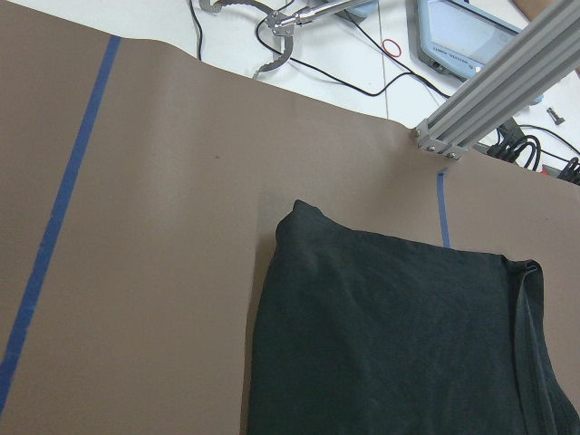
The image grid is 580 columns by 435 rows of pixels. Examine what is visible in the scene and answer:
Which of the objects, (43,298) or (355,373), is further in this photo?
(355,373)

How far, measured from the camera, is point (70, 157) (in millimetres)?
362

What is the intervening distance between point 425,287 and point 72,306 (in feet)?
1.101

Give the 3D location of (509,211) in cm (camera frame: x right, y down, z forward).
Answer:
(29.1, -1.1, 55.8)

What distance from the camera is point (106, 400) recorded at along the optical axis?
0.301 m

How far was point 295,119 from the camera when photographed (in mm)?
480

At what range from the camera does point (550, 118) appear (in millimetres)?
900

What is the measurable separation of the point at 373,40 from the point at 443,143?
35.2 centimetres

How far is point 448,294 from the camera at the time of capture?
1.502ft

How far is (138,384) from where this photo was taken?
1.026ft

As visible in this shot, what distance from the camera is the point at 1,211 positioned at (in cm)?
32.5

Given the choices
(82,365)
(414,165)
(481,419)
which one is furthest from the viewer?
(414,165)

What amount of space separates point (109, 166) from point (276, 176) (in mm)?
161

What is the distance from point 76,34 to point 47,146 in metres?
0.132

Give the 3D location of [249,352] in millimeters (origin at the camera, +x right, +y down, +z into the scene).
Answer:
(-35, 113, 359)

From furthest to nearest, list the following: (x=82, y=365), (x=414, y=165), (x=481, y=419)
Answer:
1. (x=414, y=165)
2. (x=481, y=419)
3. (x=82, y=365)

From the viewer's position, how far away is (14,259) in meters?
0.315

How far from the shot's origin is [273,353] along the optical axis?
0.358 m

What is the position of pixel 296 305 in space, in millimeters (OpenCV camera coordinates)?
(6, 77, 380)

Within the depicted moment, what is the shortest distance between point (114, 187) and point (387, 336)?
28.8 cm

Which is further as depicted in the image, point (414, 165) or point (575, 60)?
point (414, 165)

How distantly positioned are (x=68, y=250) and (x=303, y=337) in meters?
0.206

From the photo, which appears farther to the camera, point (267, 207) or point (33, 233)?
point (267, 207)
